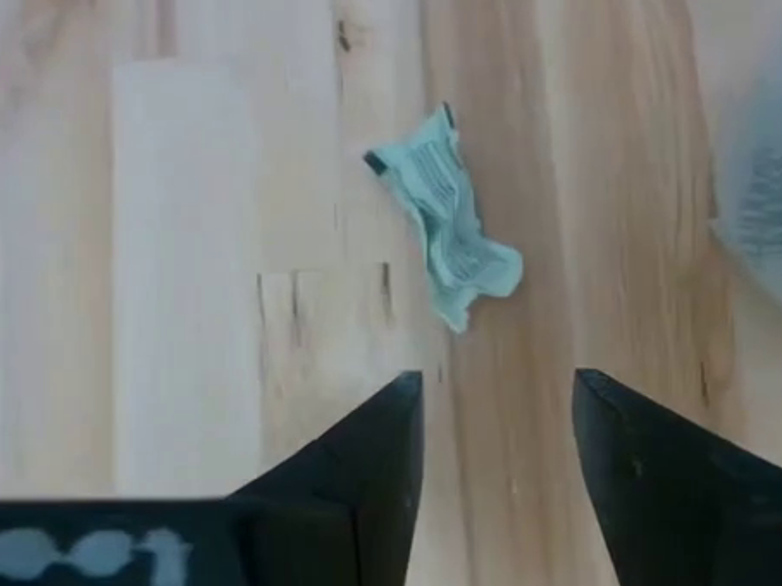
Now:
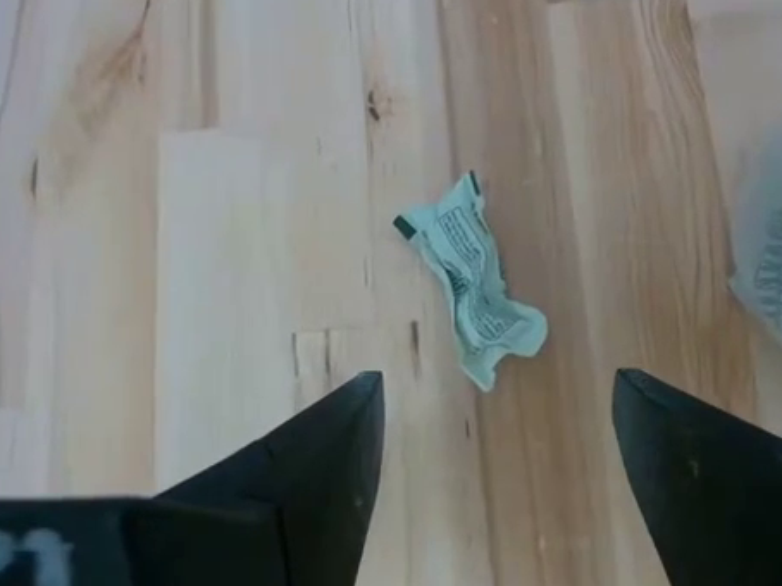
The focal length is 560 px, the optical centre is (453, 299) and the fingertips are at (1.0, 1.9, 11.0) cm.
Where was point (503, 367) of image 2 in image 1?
[477, 307]
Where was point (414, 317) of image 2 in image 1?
[385, 259]
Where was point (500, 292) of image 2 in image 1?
[474, 230]
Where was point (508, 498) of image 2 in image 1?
[481, 443]
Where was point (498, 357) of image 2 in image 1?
[472, 298]
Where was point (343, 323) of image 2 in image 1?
[311, 266]
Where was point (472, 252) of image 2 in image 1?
[446, 189]
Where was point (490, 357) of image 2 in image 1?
[463, 298]
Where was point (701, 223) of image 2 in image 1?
[684, 160]
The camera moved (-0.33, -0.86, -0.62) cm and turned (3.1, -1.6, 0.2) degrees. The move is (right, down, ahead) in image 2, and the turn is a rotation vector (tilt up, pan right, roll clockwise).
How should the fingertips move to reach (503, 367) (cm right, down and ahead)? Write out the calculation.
Match in image 1: (477, 307)
Lens distortion: small
Corrected for the turn = (477, 307) rotated by (-3.1, 1.6, -0.2) degrees = (493, 337)
Parallax in y = 337 - 367 = -30 px
Pixels from centre = 337 - 299 = 38 px
Depth = (focal length * move down - pixels from centre * move ahead) / parallax = (560 * (-0.86) - 38 * (-0.62)) / (-30) = (-481.6 - (-23.56)) / (-30) = -458.04 / (-30) = 15.3 cm
Right of the camera = (x - centre x) * depth / focal length = (503 - 453) * 15.3 / 560 = 1.4 cm
Down from the camera = (y - centre y) * depth / focal length = (367 - 299) * 15.3 / 560 = 1.9 cm
Offset = (right, down, depth) - fingertips = (1.4, 1.9, 15.3) - (1.0, 1.9, 11.0) = (0.4, 0.0, 4.3) cm
Would the fingertips close on that exact spot? no
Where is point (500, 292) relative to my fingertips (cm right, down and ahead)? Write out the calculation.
Match in image 1: (474, 230)
Lens distortion: small
Corrected for the turn = (474, 230) rotated by (-3.1, 1.6, -0.2) degrees = (489, 260)
Parallax in y = 260 - 292 = -32 px
Pixels from centre = 260 - 299 = -39 px
Depth = (focal length * move down - pixels from centre * move ahead) / parallax = (560 * (-0.86) - (-39) * (-0.62)) / (-32) = (-481.6 - 24.18) / (-32) = -505.78 / (-32) = 15.8 cm
Right of the camera = (x - centre x) * depth / focal length = (500 - 453) * 15.8 / 560 = 1.3 cm
Down from the camera = (y - centre y) * depth / focal length = (292 - 299) * 15.8 / 560 = -0.2 cm
Offset = (right, down, depth) - fingertips = (1.3, -0.2, 15.8) - (1.0, 1.9, 11.0) = (0.3, -2.1, 4.8) cm
Would the fingertips close on that exact spot? no
